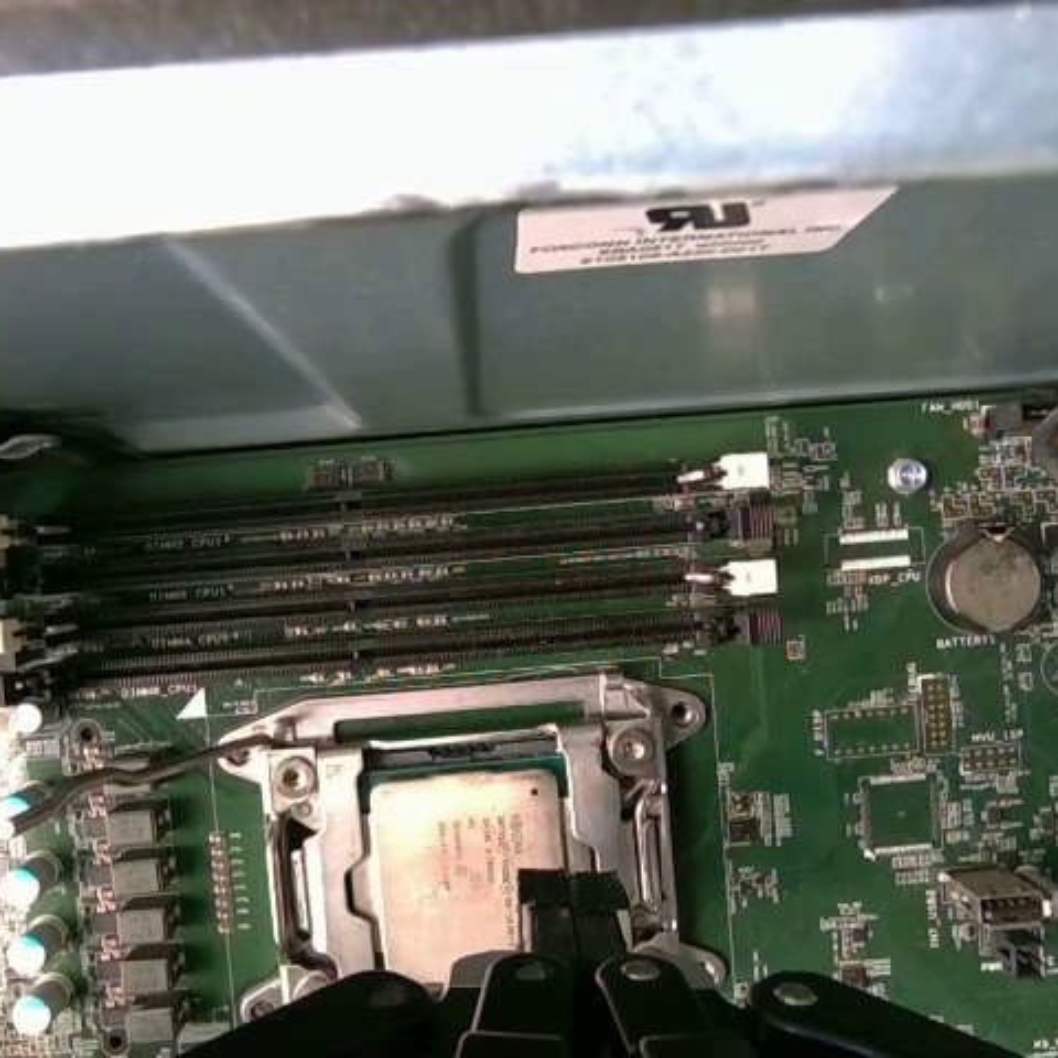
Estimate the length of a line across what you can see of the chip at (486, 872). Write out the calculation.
Real span ~ 3.9 cm
Edges: (370, 883), (563, 865)
Span in the image = sqrt((563 - 370)**2 + (883 - 865)**2) = 194 px
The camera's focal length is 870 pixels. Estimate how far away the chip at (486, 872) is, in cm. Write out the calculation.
Distance = focal length * real span / span in the image = 870 * 3.9 / 194 = 17.5 cm
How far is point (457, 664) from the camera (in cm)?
18.2
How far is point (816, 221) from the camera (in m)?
0.074
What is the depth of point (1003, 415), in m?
0.182
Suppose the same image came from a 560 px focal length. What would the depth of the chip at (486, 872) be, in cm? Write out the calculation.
Distance = focal length * real span / span in the image = 560 * 3.9 / 194 = 11.3 cm
